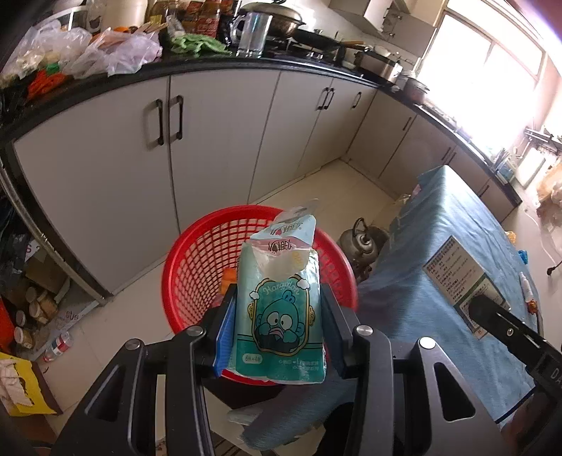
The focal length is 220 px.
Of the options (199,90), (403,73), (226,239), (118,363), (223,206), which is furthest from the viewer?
(403,73)

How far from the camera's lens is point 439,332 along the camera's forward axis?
14.5 cm

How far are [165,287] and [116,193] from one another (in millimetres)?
443

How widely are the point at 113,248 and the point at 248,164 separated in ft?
1.97

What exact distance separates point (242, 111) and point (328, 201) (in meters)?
0.89

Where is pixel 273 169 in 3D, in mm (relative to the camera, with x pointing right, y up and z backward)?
(-27, 313, -1033)

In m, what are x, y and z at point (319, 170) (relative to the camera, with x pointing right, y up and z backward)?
(0.293, 0.464, -1.529)

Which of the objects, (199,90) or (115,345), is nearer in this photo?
(199,90)

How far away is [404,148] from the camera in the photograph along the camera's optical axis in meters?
1.35

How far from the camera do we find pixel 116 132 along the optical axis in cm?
33.6

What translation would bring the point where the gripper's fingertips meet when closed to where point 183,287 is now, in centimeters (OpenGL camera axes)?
(-10.5, -2.4, -8.5)

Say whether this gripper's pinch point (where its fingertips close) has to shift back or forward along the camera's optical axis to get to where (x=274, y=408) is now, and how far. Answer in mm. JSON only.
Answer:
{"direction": "forward", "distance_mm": 30}

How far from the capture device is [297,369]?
8.6cm

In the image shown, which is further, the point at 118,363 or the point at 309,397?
the point at 309,397

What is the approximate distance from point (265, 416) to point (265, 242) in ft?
0.59

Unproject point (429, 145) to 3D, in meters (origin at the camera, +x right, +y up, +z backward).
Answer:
(1.098, 0.647, -1.201)

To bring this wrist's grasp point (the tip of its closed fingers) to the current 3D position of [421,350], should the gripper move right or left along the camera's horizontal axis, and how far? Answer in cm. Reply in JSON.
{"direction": "right", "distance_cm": 5.3}

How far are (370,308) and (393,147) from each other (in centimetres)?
162.1

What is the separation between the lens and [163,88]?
352mm

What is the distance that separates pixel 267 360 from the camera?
0.09 metres

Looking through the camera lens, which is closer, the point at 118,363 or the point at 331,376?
the point at 118,363

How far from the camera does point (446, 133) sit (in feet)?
3.51

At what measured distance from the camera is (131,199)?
1.635ft

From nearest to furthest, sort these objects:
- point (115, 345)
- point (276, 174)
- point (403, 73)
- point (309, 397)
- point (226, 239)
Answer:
point (309, 397)
point (226, 239)
point (115, 345)
point (276, 174)
point (403, 73)

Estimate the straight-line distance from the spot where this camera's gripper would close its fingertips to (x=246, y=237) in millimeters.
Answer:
172

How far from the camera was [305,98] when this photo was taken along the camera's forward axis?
782 millimetres

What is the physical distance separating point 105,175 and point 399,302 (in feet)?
1.98
